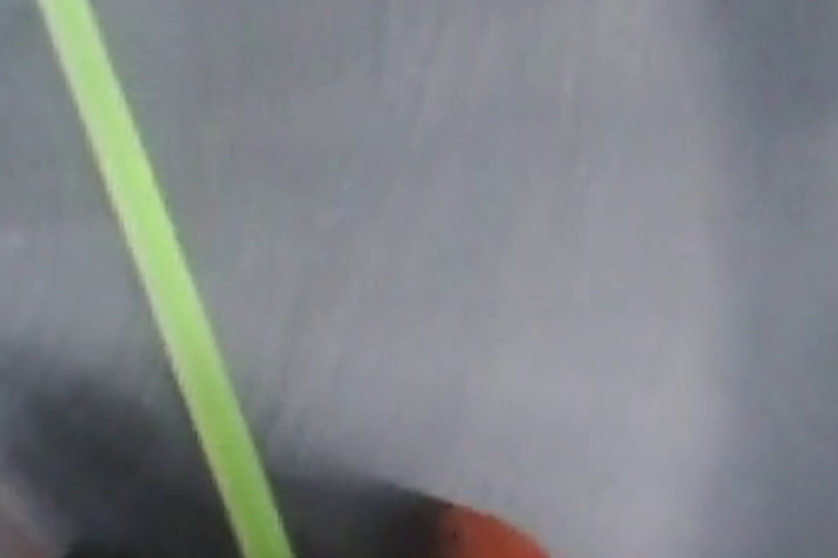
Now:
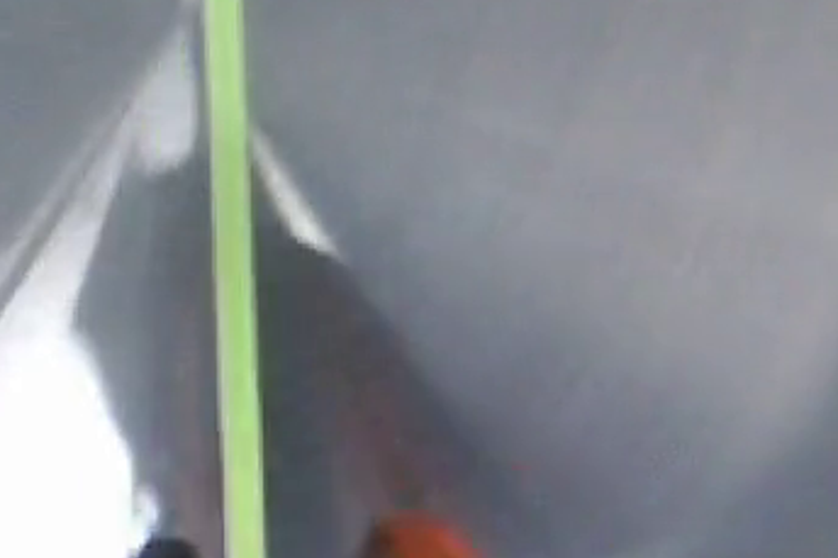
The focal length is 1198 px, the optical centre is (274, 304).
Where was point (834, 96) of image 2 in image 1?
[607, 313]
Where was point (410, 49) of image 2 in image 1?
[83, 233]
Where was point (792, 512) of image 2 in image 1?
out of view
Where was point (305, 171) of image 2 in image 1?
out of view
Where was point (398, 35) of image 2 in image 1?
[68, 214]
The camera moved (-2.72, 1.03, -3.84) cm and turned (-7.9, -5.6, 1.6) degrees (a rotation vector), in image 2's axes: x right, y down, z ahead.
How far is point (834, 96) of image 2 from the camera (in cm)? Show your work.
In image 1: (607, 313)
Lens distortion: small
Without the rotation = (607, 313) rotated by (7.9, 5.6, -1.6) degrees = (739, 133)
Parallax in x = 739 − 834 = -95 px
Pixels from centre = 739 − 274 = 465 px
Depth = (focal length × move right − pixels from centre × move ahead) ÷ parallax = (1198 × (-2.72) − 465 × (-3.84)) ÷ (-95) = (-3258.56 − (-1785.6)) ÷ (-95) = -1472.96 ÷ (-95) = 15.5 cm
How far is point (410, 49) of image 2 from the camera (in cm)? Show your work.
In image 1: (83, 233)
Lens distortion: small
Without the rotation = (83, 233) rotated by (7.9, 5.6, -1.6) degrees = (195, 70)
Parallax in x = 195 − 410 = -215 px
Pixels from centre = 195 − 274 = -79 px
Depth = (focal length × move right − pixels from centre × move ahead) ÷ parallax = (1198 × (-2.72) − (-79) × (-3.84)) ÷ (-215) = (-3258.56 − 303.36) ÷ (-215) = -3561.92 ÷ (-215) = 16.6 cm
